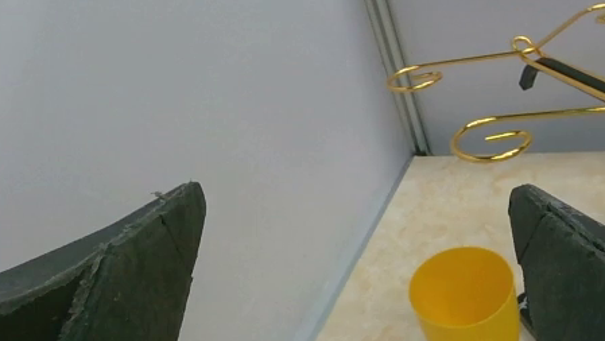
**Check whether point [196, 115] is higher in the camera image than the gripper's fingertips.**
Yes.

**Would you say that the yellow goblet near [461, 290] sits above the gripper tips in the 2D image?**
No.

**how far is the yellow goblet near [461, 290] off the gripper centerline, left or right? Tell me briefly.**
Estimate: 9.0 centimeters to the right.

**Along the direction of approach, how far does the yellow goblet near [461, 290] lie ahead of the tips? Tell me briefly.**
10.4 centimeters forward.

